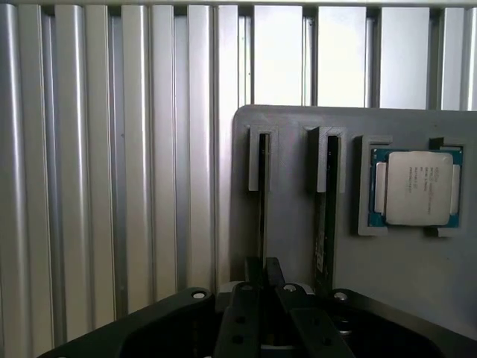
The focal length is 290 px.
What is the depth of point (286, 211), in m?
0.176
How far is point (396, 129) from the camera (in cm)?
17.5
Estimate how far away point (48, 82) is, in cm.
17.9
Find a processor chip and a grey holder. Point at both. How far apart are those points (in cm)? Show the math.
Processor chip: pixel (417, 186), depth ≈ 16.3 cm
Grey holder: pixel (291, 223), depth ≈ 17.6 cm
Offset across the image ≈ 7.2 cm
Depth offset = 17.6 − 16.3 = 1.3 cm
Total distance = √(offset across the image² + depth offset²) = √(7.2² + 1.3²) = 7.3 cm
